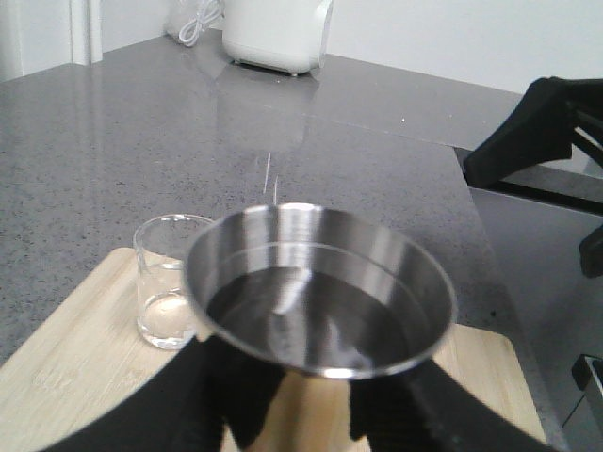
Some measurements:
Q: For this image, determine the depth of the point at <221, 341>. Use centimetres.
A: Around 7.9 centimetres
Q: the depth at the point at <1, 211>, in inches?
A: Around 14.5 inches
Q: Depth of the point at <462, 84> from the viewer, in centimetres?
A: Around 118.3 centimetres
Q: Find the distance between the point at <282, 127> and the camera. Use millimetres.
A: Around 662 millimetres
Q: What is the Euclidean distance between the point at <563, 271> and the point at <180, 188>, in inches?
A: Around 26.6 inches
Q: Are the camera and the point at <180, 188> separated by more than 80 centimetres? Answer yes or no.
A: No
